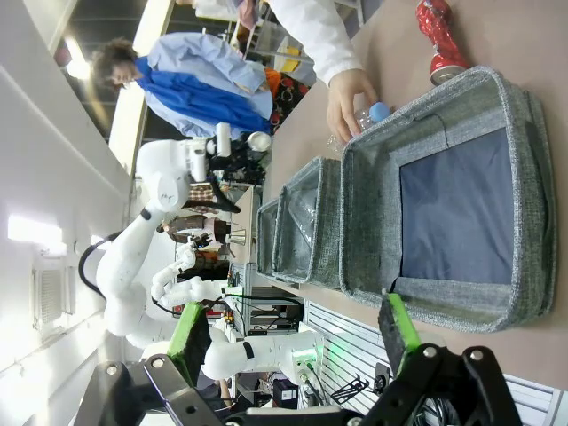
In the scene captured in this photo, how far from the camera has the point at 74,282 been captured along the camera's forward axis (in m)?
3.076

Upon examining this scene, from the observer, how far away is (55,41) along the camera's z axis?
9.651ft

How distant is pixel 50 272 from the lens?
8.116 feet

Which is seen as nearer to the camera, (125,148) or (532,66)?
(532,66)

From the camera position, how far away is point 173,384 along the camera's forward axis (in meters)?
0.086

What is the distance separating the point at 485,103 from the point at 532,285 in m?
0.191

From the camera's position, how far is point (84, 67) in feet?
12.827

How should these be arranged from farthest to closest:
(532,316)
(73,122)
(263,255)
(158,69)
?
(73,122), (158,69), (263,255), (532,316)

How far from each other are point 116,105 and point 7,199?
385.0 cm

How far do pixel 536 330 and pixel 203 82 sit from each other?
1368 millimetres

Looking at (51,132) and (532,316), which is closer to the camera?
(532,316)

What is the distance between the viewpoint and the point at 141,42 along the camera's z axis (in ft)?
16.314

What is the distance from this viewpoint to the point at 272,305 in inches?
101.44

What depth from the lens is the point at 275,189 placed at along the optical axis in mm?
1201

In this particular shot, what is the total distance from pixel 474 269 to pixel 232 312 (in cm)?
252.4

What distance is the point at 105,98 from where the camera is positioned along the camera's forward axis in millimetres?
4368

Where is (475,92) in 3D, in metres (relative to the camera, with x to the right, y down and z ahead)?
(0.187, -0.124, 0.258)

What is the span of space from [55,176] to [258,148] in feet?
9.314

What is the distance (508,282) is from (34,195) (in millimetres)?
3066

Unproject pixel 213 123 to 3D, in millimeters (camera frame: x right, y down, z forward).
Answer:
(-315, -424, 1359)

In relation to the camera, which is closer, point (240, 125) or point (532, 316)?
point (532, 316)

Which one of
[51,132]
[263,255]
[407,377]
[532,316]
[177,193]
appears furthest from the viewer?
[51,132]

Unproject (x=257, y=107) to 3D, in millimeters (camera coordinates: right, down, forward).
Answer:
(-115, -483, 1332)
